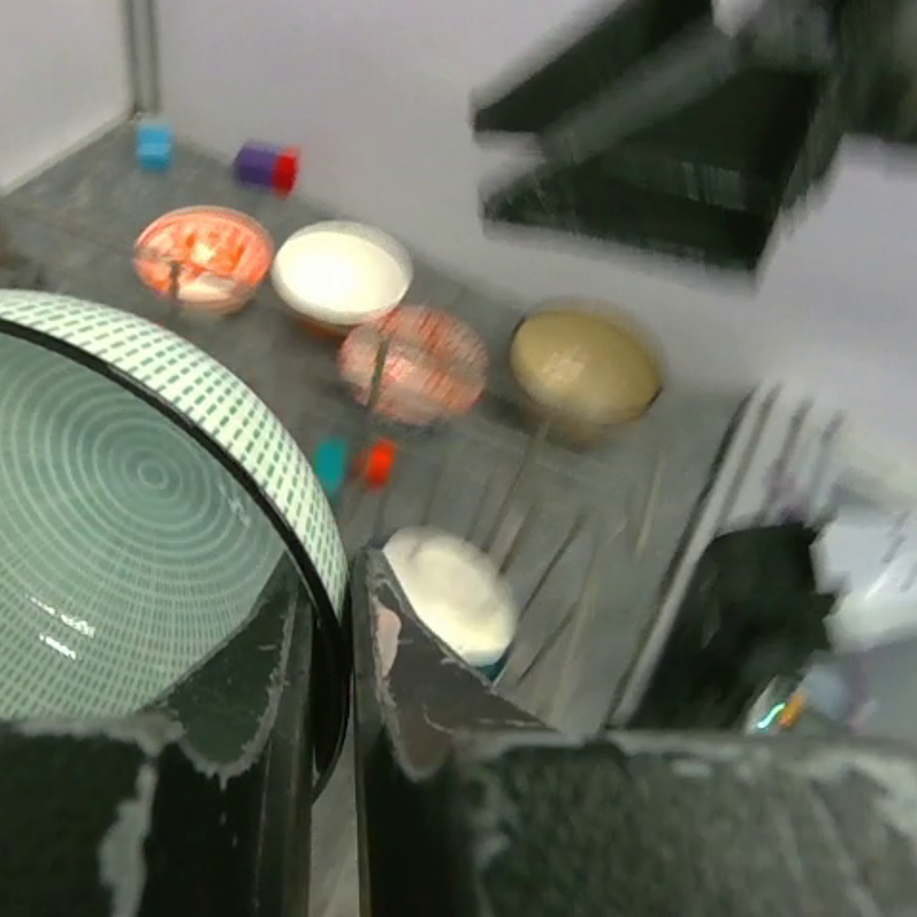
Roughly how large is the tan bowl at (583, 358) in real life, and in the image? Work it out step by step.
True size ≈ 12.2 cm
Opposite edges: (549, 303), (620, 423)
Apparent size = √((620 - 549)² + (423 - 303)²) = 139 px
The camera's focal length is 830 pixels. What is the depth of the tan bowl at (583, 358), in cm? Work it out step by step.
Distance = focal length × true size / apparent size = 830 × 12.2 / 139 = 72.8 cm
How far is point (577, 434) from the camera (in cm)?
69.0
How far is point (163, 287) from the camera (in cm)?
73.1
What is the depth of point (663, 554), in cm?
66.4
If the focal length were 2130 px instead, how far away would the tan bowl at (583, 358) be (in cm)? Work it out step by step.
Distance = focal length × true size / apparent size = 2130 × 12.2 / 139 = 186.9 cm
